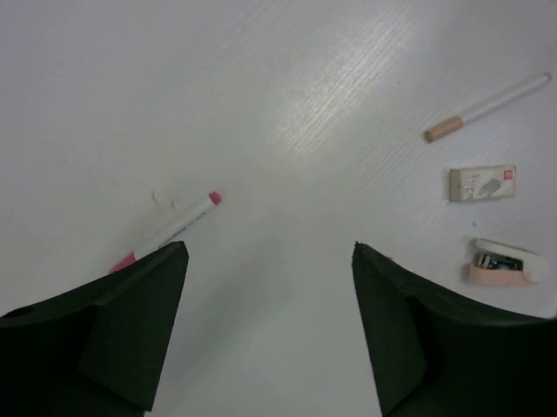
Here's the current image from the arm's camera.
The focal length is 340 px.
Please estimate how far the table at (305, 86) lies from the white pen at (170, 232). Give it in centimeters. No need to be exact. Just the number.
18
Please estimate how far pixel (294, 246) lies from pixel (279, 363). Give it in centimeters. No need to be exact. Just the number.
12
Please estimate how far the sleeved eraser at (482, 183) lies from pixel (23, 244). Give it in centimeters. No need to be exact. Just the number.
42
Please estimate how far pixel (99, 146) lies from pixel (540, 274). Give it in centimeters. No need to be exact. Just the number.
41
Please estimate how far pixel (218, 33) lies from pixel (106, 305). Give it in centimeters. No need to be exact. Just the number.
27
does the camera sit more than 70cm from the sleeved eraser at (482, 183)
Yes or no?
no
